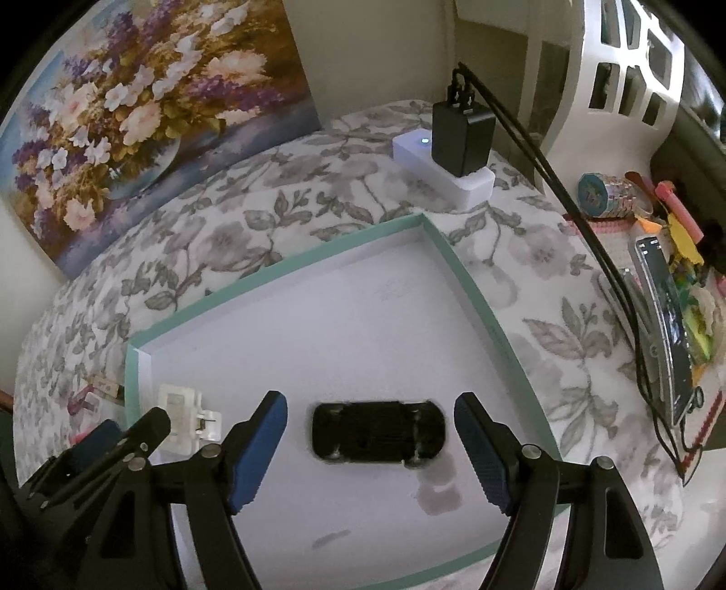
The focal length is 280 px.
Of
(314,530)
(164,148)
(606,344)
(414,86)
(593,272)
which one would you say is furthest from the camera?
(414,86)

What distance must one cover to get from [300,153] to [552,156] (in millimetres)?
313

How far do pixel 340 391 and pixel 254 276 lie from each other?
10.7 centimetres

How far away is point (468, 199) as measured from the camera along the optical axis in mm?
229

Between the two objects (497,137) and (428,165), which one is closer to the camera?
(428,165)

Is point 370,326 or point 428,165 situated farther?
point 428,165

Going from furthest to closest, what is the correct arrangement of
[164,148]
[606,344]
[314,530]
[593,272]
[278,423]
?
[164,148] > [593,272] > [606,344] > [314,530] > [278,423]

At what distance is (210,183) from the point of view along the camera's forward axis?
32.6cm

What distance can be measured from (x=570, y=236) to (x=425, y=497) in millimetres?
267

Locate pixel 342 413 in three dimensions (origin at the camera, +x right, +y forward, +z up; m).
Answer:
(-0.014, 0.146, -0.051)

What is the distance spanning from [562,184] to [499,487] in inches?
13.40

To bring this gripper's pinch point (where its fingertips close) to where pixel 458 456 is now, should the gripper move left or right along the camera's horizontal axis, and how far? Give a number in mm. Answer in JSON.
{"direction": "right", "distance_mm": 57}

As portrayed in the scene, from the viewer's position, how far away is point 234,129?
0.29 meters

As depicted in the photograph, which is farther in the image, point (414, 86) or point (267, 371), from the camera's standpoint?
point (414, 86)

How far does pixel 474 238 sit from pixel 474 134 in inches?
3.66

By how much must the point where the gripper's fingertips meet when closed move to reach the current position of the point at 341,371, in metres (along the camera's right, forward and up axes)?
(-0.019, 0.060, 0.002)

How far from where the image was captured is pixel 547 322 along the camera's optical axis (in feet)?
0.61

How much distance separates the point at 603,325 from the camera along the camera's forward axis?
6.97 inches

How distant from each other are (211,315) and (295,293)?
7.7 centimetres

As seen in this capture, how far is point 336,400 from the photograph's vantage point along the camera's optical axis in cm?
18.1

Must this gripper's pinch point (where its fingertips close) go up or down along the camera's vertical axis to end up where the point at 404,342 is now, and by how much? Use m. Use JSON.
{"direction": "up", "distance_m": 0.021}

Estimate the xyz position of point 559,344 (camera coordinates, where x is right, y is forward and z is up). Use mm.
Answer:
(147, 177, -19)

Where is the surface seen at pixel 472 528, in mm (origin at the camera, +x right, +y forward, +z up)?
(67, 134, -134)

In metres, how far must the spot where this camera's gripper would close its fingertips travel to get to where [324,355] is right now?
0.07

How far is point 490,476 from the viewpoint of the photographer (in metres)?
0.07

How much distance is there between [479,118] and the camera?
0.17 metres

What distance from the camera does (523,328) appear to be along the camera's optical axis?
0.612 ft
